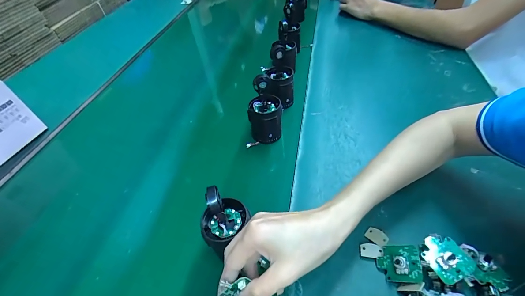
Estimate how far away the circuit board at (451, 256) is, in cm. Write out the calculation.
Endpoints: (428, 236), (465, 277)
Actual size ≈ 5.8 cm
Apparent size = sqrt((465 - 428)^2 + (277 - 236)^2) = 55 px
Focal length ≈ 260 px
Distance = focal length * actual size / apparent size = 260 * 5.8 / 55 = 27.4 cm
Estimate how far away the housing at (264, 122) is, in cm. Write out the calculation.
Endpoints: (264, 94), (264, 144)
Actual size ≈ 8.6 cm
Apparent size = 144 - 94 = 50 px
Distance = focal length * actual size / apparent size = 260 * 8.6 / 50 = 44.7 cm
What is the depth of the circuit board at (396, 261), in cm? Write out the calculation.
Endpoints: (376, 264), (421, 264)
Actual size ≈ 4.9 cm
Apparent size = 421 - 376 = 45 px
Distance = focal length * actual size / apparent size = 260 * 4.9 / 45 = 28.3 cm
